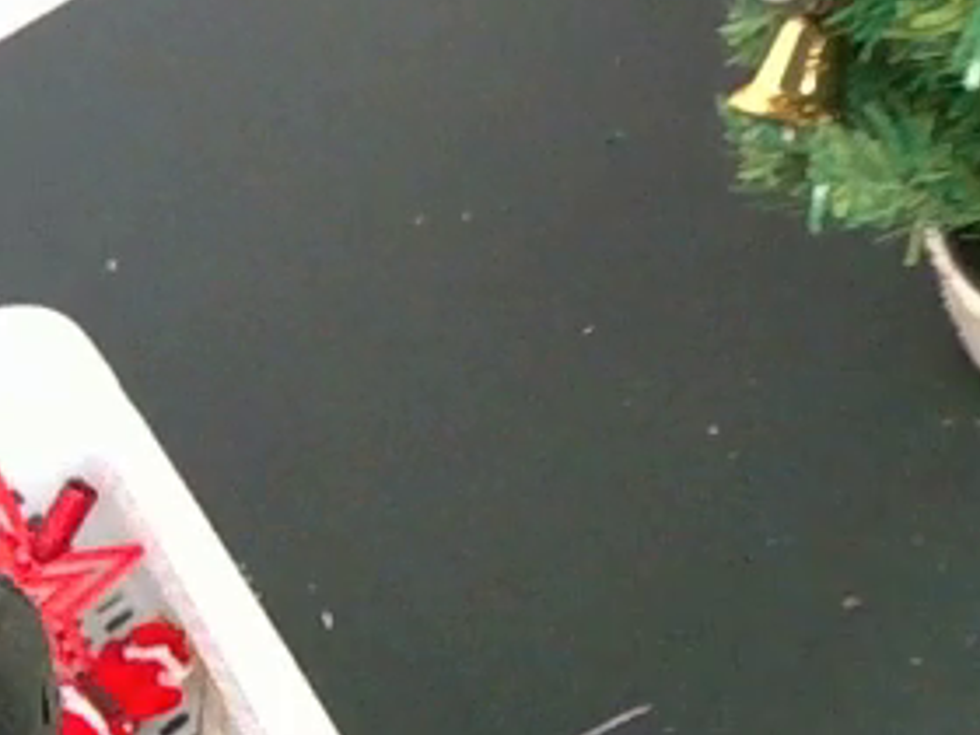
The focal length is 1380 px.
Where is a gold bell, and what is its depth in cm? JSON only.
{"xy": [799, 78], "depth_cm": 35.4}
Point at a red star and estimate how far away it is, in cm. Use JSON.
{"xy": [75, 579], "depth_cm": 44.9}
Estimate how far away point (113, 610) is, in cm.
47.2
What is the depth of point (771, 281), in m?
0.517
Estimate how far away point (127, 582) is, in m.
0.475
